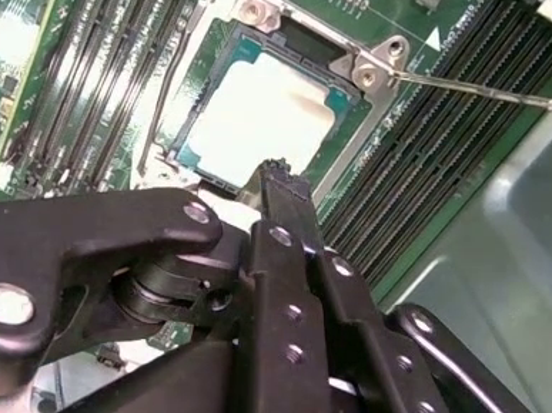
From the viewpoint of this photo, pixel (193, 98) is 20.6 cm away.
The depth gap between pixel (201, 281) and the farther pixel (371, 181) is 11.7 cm.
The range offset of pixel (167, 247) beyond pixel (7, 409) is 3.7 cm.
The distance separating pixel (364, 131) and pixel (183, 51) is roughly 7.3 cm.
